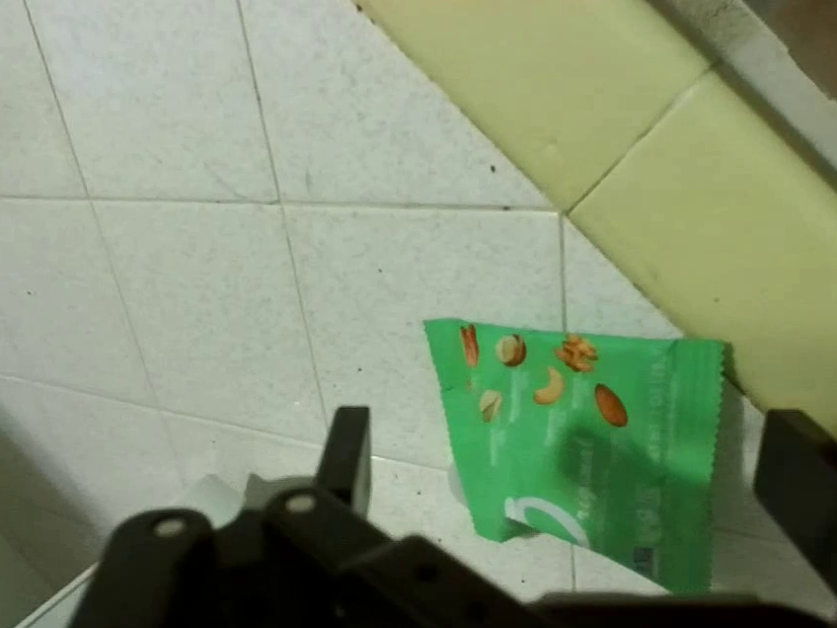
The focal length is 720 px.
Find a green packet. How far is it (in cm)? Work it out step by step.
Pixel: (583, 444)
Edge pixels: (560, 539), (577, 334)
Size in pixels = sqrt((577 - 560)^2 + (539 - 334)^2) = 206 px
Physical size ≈ 6.9 cm
Depth = focal length * physical size / size in pixels = 720 * 6.9 / 206 = 24.1 cm
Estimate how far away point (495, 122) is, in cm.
21.4
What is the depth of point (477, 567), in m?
0.314
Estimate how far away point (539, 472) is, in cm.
23.7
